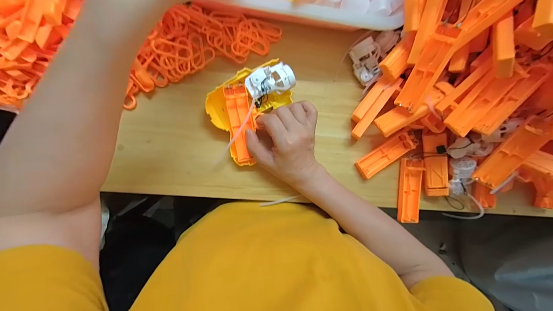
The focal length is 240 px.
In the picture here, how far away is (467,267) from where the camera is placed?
1176 millimetres

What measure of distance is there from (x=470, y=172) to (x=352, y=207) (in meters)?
0.205

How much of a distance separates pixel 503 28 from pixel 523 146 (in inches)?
6.29

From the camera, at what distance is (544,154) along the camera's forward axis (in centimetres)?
36.2

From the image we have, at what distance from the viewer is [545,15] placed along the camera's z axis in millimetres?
228

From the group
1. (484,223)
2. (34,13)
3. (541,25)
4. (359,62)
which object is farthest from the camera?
(484,223)

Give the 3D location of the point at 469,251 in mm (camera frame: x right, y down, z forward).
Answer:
(926, 460, 1146)

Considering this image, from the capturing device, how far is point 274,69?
350mm

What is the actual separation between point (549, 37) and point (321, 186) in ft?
0.940

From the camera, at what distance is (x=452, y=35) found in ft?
0.928

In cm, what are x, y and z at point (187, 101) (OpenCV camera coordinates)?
(-13.9, -8.4, 37.1)

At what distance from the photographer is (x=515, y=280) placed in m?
0.938

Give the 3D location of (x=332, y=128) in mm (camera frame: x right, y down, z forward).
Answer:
(96, -46, 406)

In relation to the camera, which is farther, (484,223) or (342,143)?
(484,223)

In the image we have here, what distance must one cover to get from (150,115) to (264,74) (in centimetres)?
18.2

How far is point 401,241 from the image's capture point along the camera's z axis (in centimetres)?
33.1

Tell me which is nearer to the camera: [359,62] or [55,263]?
[55,263]

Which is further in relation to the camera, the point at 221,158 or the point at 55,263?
the point at 221,158

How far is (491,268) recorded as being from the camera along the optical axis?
3.458ft

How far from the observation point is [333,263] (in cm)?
24.5

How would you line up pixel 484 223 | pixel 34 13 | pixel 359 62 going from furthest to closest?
pixel 484 223 > pixel 359 62 > pixel 34 13

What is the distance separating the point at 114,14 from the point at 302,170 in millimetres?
264

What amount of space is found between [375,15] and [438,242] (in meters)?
1.345
